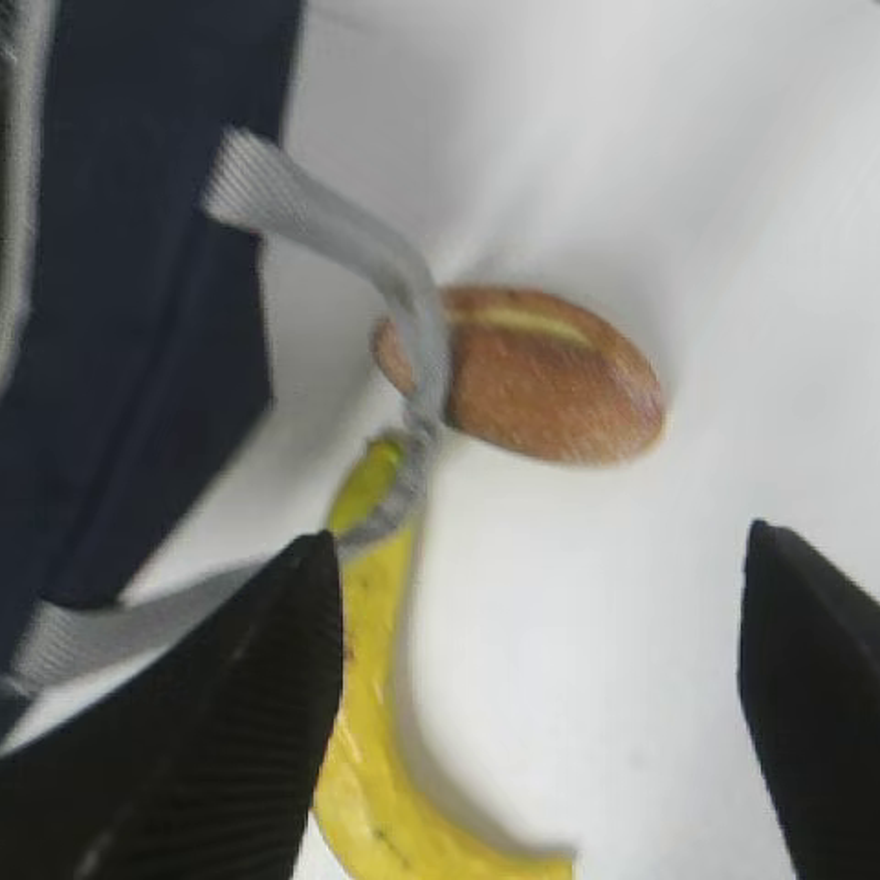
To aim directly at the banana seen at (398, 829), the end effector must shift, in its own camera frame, down.
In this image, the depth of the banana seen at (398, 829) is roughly 34 cm.
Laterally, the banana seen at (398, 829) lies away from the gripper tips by 5 cm to the left.
